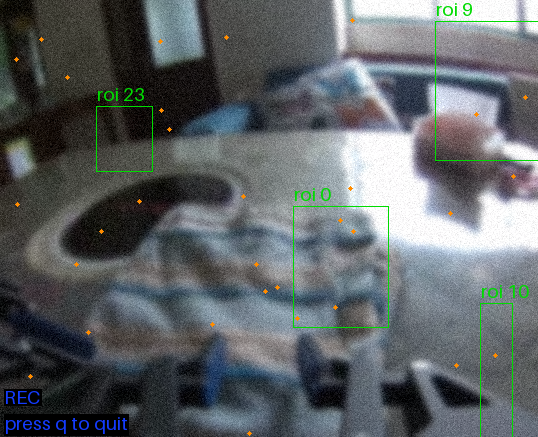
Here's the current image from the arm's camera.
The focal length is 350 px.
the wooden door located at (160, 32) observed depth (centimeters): 245
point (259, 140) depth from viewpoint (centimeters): 65
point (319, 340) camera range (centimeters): 18
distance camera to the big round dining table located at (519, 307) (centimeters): 20
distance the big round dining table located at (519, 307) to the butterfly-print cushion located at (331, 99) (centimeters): 153
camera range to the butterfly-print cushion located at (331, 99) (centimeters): 160
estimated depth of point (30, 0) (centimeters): 228
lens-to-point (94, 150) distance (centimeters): 85
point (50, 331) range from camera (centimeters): 16
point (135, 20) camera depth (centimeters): 236
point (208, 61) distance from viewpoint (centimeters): 216
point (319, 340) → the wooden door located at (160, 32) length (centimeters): 290
